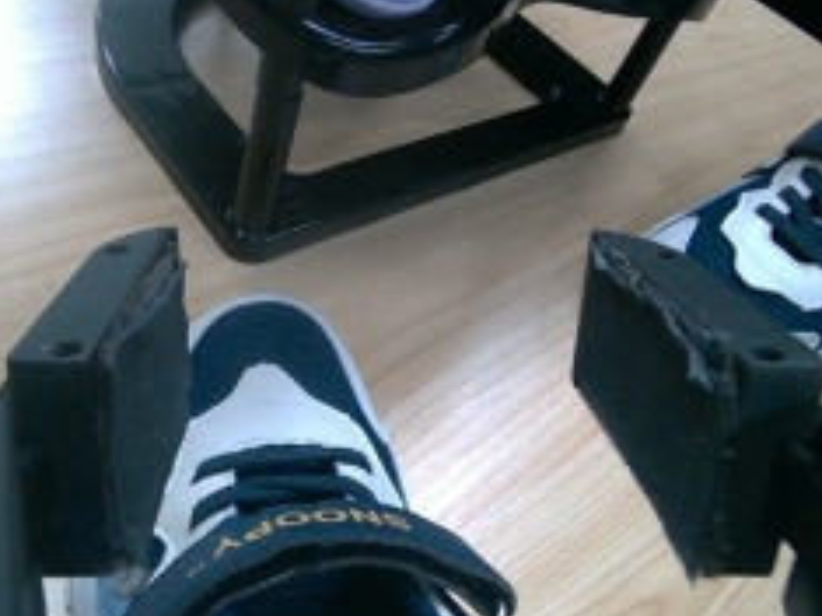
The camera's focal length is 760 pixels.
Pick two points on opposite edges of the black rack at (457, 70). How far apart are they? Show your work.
Actual size ≈ 28.7 cm
Edge pixels: (103, 70), (652, 70)
Apparent size = 652 - 103 = 549 px
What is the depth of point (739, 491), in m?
0.080
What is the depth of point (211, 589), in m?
0.132
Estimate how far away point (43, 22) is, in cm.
37.6
